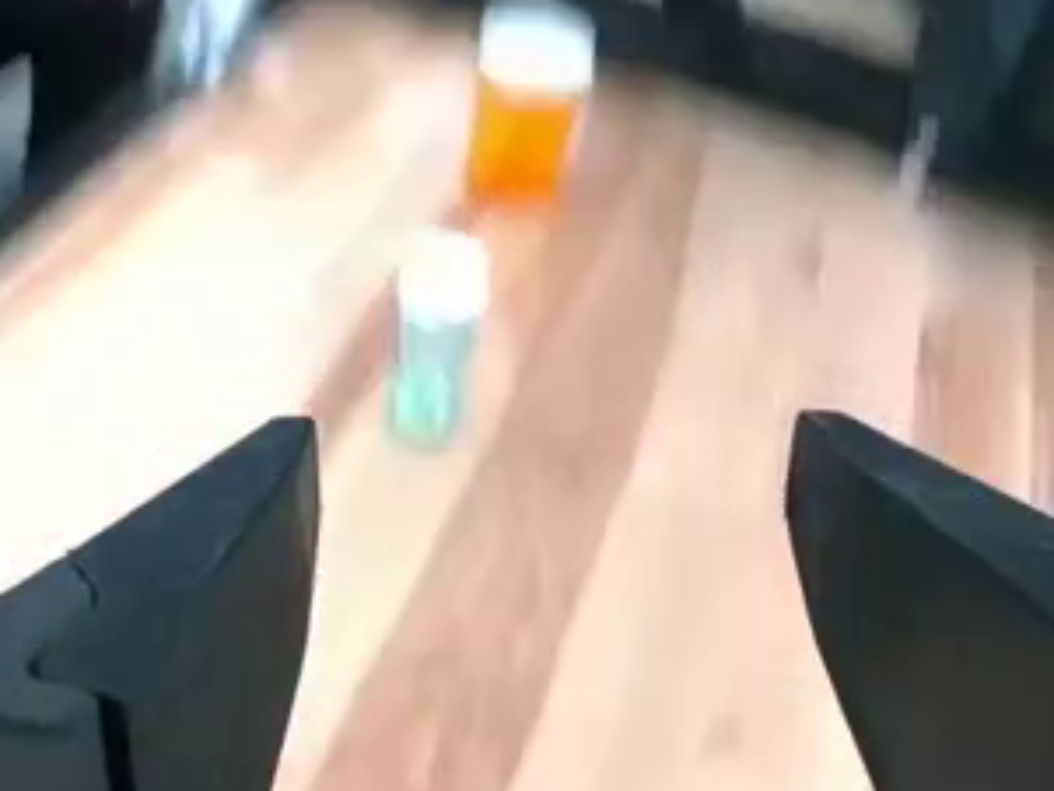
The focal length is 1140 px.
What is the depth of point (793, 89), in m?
0.54
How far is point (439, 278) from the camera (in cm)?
34.3
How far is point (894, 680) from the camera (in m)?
0.09
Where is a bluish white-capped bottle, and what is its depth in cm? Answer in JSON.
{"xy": [449, 264], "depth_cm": 34.8}
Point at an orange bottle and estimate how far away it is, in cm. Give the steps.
Location: (534, 40)
Endpoints: (477, 96), (582, 106)
Apparent size = √((582 - 477)² + (106 - 96)²) = 105 px
Real size ≈ 4.2 cm
Distance = focal length × real size / apparent size = 1140 × 4.2 / 105 = 45.6 cm
